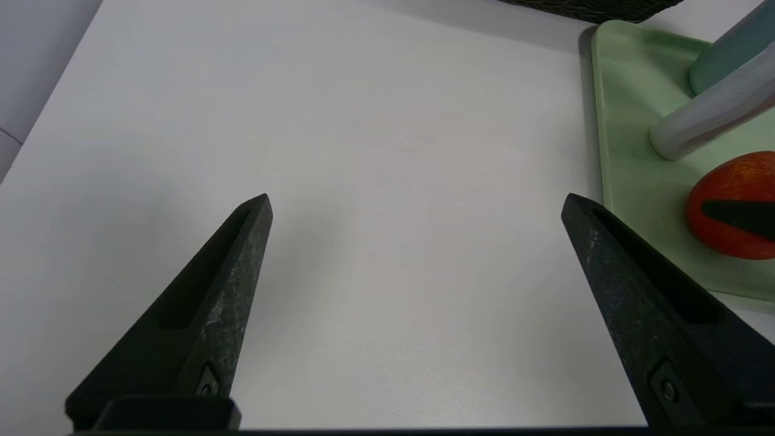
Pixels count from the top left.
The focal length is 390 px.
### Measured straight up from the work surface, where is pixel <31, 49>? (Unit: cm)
2.0

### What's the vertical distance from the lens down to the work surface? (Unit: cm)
26.6

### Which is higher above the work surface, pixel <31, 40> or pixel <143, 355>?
pixel <143, 355>

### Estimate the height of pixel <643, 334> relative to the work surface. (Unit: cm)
18.7

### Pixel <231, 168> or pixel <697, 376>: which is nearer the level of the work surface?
pixel <231, 168>

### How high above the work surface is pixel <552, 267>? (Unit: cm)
0.0

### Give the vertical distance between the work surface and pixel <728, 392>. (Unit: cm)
20.6

